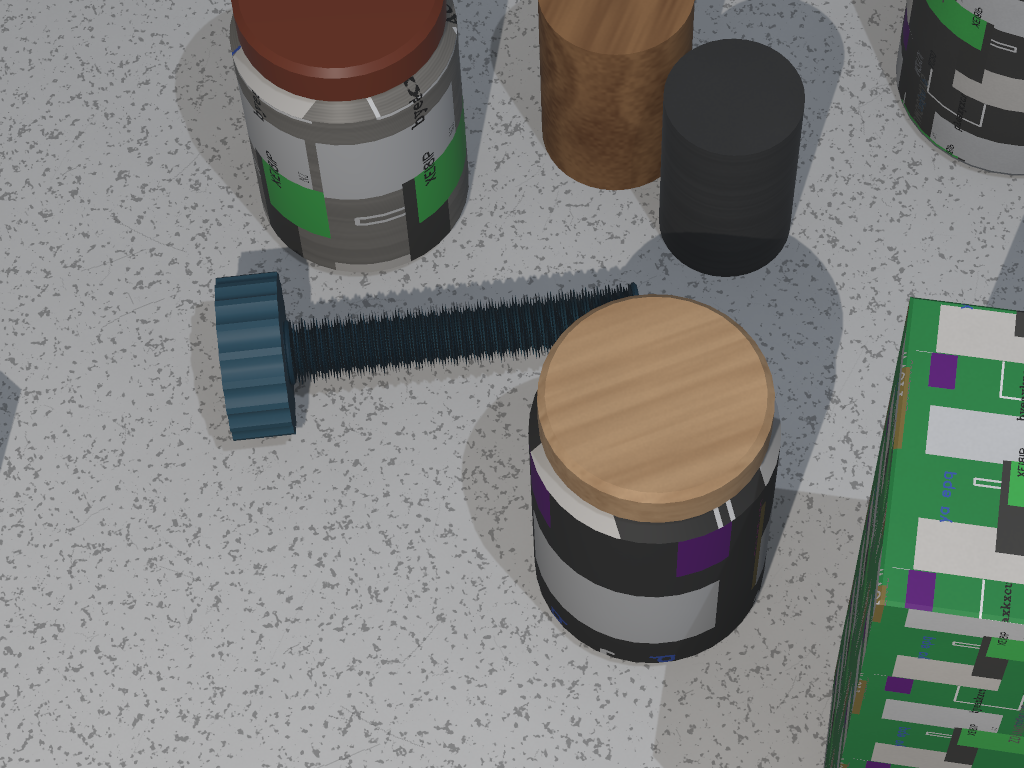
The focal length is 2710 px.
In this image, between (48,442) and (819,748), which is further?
(48,442)

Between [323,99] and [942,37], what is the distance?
187mm

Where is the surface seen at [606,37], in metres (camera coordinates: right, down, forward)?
(0.027, -0.100, 0.781)

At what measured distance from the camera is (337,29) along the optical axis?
2.438ft

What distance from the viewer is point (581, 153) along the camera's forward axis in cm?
82.9

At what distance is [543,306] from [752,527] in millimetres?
111

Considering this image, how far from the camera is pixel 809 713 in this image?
75.8cm

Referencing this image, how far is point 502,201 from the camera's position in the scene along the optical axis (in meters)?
0.84

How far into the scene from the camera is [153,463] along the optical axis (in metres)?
0.80

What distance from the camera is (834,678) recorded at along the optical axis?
75.6cm

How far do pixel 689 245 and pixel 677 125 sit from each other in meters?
0.06

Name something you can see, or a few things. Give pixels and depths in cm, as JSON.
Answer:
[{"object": "cylinder", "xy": [608, 85], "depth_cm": 79.2}, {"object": "bolt", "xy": [288, 353], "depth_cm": 78.1}]

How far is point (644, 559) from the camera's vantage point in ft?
2.29

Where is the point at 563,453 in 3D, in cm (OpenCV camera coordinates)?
(1.3, 1.7, 68.2)

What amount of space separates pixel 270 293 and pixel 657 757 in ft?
0.56

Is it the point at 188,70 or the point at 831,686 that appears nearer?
the point at 831,686

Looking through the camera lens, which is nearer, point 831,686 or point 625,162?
point 831,686

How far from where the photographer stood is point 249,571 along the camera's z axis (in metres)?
0.78
